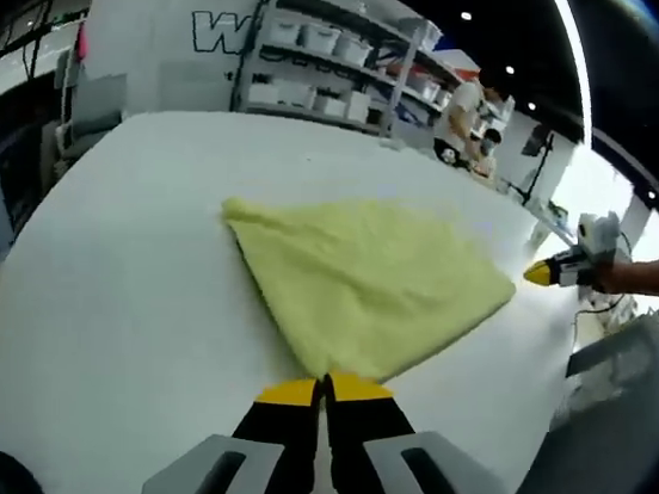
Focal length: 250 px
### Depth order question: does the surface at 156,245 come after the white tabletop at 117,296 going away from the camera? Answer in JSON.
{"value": true}

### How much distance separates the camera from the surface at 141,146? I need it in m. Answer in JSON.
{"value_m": 0.379}

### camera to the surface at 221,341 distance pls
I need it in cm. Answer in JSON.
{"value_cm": 14.5}

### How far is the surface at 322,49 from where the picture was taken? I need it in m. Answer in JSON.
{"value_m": 1.694}

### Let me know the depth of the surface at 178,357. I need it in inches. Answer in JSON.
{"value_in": 4.9}

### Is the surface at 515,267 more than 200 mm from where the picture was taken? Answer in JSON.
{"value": true}

